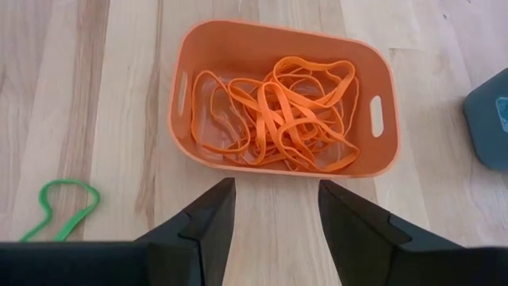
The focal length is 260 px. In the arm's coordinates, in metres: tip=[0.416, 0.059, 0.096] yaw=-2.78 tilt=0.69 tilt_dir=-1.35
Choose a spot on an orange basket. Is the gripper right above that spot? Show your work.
Orange basket: at (373, 151)
Going straight down, the gripper lands at: (253, 208)
Offset right in the picture: about 0.088 m
Offset up in the picture: about 0.040 m
Picture right, in the arm's axes = (cos(yaw), sin(yaw)) = (cos(-2.78), sin(-2.78)) = (-0.935, -0.354)
Picture up, in the arm's axes = (-sin(yaw), cos(yaw)) = (0.354, -0.935)
Move = offset right * picture right + offset up * picture up = 0.088 * (-0.935, -0.354) + 0.040 * (0.354, -0.935) = (-0.068, -0.069) m
Target = tip + move = (0.416, 0.059) + (-0.068, -0.069) = (0.348, -0.010) m
Length of the move = sqrt((-0.068)^2 + (-0.069)^2) = 0.097 m
Lined up (within 0.02 m)? 0.097 >= 0.02, so no
